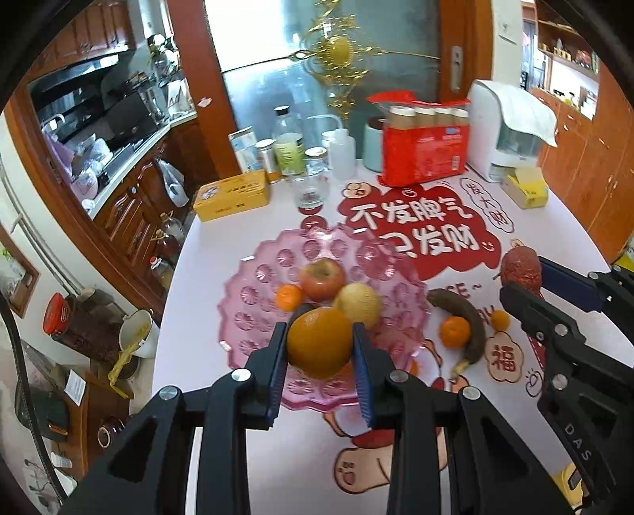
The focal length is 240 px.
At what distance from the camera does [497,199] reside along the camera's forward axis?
0.498 metres

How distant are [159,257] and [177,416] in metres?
1.542

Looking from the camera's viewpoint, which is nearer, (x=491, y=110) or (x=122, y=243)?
(x=491, y=110)

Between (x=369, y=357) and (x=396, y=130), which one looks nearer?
(x=369, y=357)

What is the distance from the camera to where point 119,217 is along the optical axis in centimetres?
99.2

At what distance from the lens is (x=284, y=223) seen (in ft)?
1.666

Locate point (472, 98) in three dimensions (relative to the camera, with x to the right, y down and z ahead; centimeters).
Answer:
(43.0, -46.7, 43.9)

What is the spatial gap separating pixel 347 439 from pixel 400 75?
0.803m

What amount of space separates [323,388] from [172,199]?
1.717 m

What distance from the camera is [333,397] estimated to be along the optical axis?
0.763 ft

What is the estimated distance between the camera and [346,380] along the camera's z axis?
10.41 inches

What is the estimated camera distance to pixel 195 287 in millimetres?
428

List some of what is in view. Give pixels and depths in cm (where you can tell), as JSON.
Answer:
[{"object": "dark overripe banana", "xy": [477, 332], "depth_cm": 28.5}, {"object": "yellow pear", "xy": [357, 305], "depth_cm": 29.0}, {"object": "pink glass fruit bowl", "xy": [254, 293]}, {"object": "small orange", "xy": [500, 319], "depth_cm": 29.2}, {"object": "yellow tin", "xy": [231, 196], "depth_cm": 52.2}, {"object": "apple", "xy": [322, 275], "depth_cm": 33.6}]

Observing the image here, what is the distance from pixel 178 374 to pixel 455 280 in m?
0.489

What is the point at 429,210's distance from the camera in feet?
1.605

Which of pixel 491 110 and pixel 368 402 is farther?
pixel 491 110

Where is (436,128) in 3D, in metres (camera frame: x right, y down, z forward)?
(0.277, -0.323, 0.443)

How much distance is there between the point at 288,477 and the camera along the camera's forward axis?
22.2 cm
